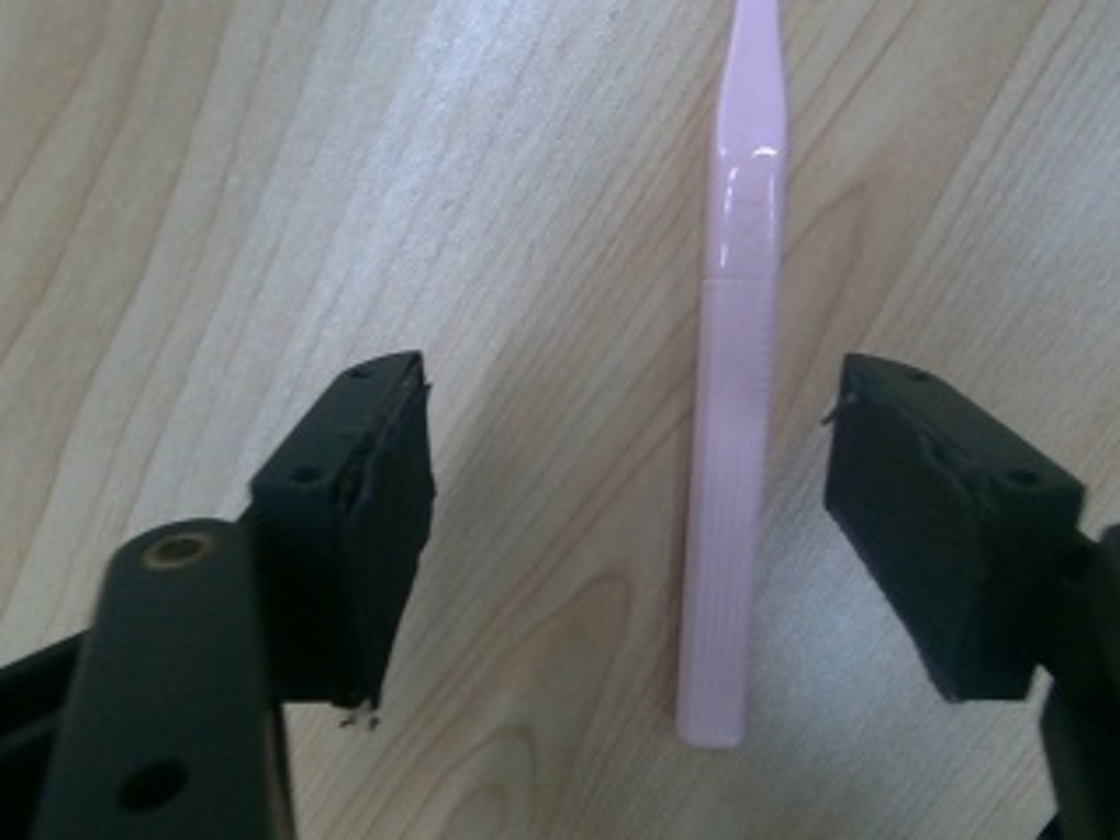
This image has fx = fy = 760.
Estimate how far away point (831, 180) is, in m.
0.130
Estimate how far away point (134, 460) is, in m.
0.139
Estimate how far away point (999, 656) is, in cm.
7.8
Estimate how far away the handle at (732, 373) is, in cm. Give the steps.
Real span ≈ 1.2 cm
Opposite edges: (699, 372), (772, 376)
Span in the image = √((772 − 699)² + (376 − 372)²) = 73 px
Depth = focal length × real span ÷ span in the image = 760 × 1.2 ÷ 73 = 12.5 cm
